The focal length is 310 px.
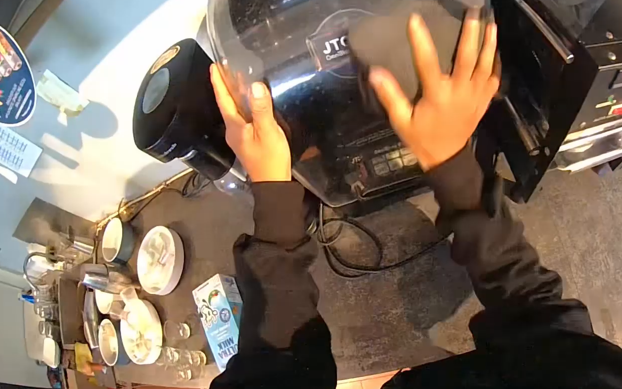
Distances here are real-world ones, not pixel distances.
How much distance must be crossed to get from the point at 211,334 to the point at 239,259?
0.367 meters

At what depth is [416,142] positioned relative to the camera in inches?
11.23

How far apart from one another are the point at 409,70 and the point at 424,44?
2.8 cm

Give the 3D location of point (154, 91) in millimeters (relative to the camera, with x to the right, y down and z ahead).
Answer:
(-206, -128, 344)

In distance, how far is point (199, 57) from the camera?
1.131 feet

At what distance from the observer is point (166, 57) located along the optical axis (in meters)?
0.367

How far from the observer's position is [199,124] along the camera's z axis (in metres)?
0.366

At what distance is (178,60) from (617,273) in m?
0.789

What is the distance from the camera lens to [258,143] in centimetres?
30.7

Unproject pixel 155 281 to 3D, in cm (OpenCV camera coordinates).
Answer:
(-43.2, 22.5, 73.9)

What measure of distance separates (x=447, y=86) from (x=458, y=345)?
0.439 metres

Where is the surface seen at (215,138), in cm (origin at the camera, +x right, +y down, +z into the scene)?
(-12.9, -7.3, 39.3)

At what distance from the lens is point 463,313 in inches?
18.08

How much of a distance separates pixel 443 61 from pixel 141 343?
89.3cm

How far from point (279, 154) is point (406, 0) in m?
0.194

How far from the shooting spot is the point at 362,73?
0.266 m

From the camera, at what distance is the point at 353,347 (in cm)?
51.2

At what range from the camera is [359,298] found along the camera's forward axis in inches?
21.25
